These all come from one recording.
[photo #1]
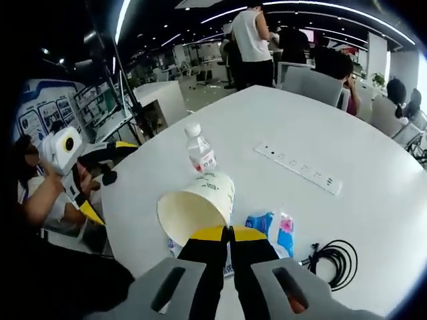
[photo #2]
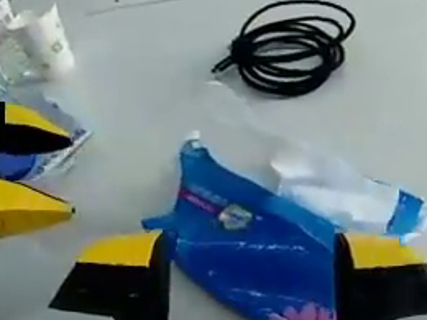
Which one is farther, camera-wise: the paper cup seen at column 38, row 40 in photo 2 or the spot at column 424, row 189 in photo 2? paper cup seen at column 38, row 40 in photo 2
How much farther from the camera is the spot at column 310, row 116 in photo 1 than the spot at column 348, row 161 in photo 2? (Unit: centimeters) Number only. 33.8
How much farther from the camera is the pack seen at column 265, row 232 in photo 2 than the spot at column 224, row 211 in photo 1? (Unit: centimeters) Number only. 6.6
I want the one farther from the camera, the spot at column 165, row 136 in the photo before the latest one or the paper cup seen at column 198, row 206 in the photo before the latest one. spot at column 165, row 136 in the photo before the latest one
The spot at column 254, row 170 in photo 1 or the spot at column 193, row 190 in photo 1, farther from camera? spot at column 254, row 170 in photo 1
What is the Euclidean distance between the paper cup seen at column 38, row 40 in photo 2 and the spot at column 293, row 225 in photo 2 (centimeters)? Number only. 37.1
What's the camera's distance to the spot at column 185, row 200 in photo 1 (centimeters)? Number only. 12.1
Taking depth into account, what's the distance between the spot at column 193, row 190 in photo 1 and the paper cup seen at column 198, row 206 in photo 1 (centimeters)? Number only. 1.5
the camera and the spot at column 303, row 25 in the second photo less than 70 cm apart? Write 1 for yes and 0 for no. 1
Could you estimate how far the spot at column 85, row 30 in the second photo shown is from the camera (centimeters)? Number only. 48.9
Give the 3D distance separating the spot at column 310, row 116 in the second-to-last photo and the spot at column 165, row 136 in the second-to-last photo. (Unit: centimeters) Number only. 71.6
